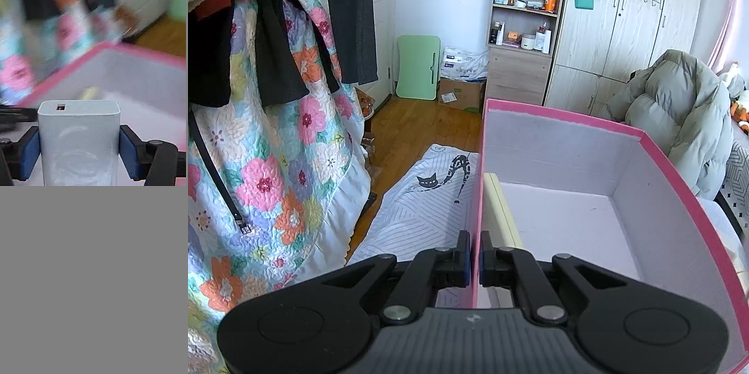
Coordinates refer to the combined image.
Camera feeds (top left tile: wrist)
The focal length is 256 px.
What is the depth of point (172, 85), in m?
0.354
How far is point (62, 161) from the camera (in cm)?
12.3
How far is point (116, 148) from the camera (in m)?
0.123
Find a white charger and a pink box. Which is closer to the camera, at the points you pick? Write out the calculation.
White charger: pixel (80, 145), depth ≈ 12.2 cm
Pink box: pixel (150, 73), depth ≈ 37.4 cm
Comparison: 12.2 < 37.4
Closer to the camera: white charger
